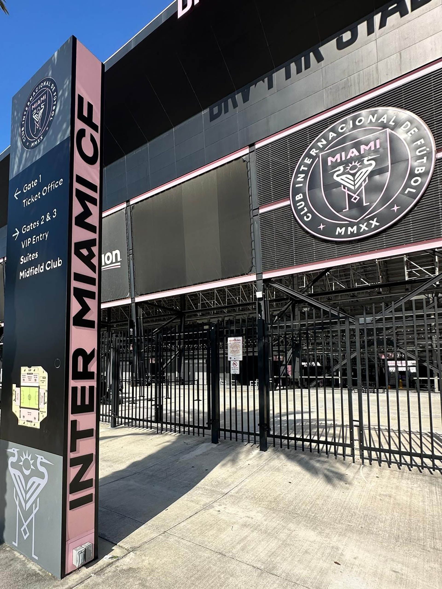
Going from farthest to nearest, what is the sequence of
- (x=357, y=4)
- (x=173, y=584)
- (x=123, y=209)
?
1. (x=123, y=209)
2. (x=357, y=4)
3. (x=173, y=584)

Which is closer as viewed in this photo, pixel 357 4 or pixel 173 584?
pixel 173 584

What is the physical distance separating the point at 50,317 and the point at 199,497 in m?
3.36

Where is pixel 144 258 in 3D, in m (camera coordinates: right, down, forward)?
(-3.82, -1.78, 18.42)

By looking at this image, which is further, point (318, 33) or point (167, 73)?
point (167, 73)

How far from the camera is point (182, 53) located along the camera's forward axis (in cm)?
1586

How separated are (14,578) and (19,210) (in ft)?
12.6

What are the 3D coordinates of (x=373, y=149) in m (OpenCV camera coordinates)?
(4.79, -4.56, 11.58)

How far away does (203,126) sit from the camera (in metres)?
16.6

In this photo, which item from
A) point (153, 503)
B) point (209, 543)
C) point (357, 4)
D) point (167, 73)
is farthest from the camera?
point (167, 73)

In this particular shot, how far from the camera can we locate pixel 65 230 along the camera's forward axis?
385 centimetres

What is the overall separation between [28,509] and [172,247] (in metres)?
14.2

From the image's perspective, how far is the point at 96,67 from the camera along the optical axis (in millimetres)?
4316

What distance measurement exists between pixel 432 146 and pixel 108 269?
629 inches

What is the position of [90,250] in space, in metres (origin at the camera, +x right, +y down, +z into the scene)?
(-1.42, -0.48, 4.02)

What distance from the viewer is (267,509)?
15.8ft

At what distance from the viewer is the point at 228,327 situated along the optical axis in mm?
8633

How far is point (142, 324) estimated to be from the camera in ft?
65.2

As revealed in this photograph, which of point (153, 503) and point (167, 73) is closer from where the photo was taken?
point (153, 503)

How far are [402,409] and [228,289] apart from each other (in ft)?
40.1

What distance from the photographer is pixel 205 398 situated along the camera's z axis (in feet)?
51.5

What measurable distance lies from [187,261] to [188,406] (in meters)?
9.55

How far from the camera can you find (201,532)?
166 inches
